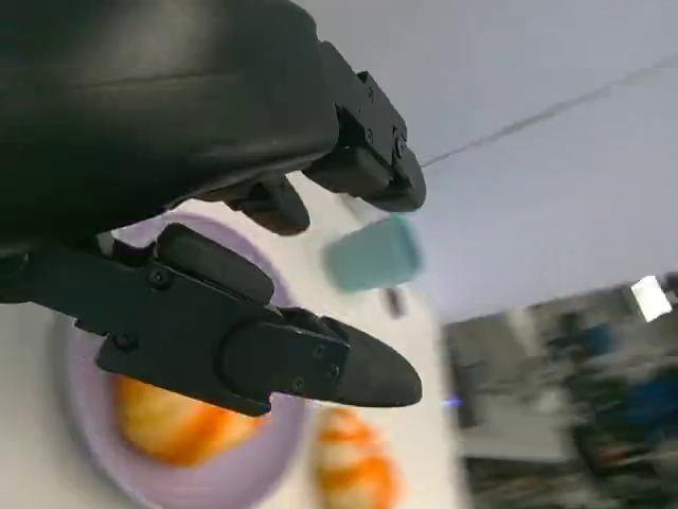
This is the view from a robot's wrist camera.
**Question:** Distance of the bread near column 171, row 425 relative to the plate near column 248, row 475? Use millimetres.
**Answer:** The distance is about 78 mm.

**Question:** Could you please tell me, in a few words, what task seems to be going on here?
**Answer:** Handling food on a table, it seems.

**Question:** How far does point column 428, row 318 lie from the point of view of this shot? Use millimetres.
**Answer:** Looks like 694 mm.

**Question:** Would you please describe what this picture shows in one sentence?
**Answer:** A black robotic hand reaches over a light-coloured table holding a purple dish with an orange and yellow bread-like item, a similar item beside it, and a teal cup-like object, with a blurry cluttered room in the background.

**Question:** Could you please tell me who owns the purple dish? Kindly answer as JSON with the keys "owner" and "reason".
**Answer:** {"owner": null, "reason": "The photo does not show who owns the dish, so I can't tell."}

